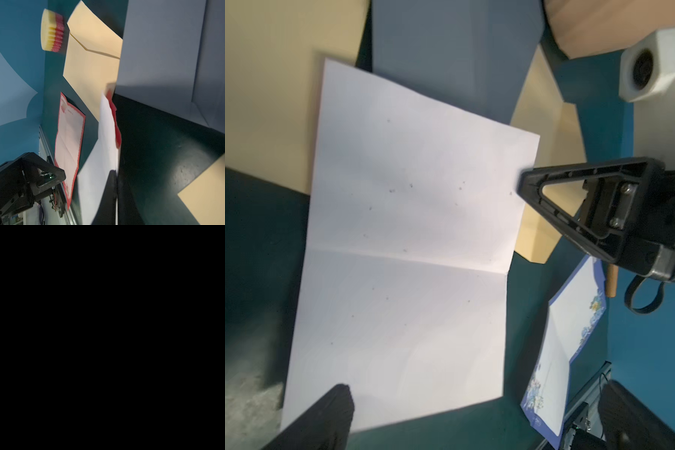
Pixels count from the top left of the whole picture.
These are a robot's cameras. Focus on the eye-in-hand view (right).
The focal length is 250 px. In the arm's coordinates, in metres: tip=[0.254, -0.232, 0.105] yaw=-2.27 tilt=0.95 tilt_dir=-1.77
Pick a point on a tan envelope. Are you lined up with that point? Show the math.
Tan envelope: at (229, 90)
Going straight down, the gripper lands at: (360, 324)
Error right in the image ≈ -0.052 m
Error up in the image ≈ 0.109 m
Image right, in the arm's axes = (cos(yaw), sin(yaw)) = (cos(-2.27), sin(-2.27)) = (-0.644, -0.765)
Image up, in the arm's axes = (-sin(yaw), cos(yaw)) = (0.765, -0.644)
Move = error right * image right + error up * image up = -0.052 * (-0.644, -0.765) + 0.109 * (0.765, -0.644) = (0.117, -0.030) m
New position = tip + move = (0.254, -0.232) + (0.117, -0.030) = (0.371, -0.262) m
Length of the move = sqrt(0.117^2 + (-0.030)^2) = 0.121 m
Lined up (within 0.02 m)? 0.121 >= 0.02, so no
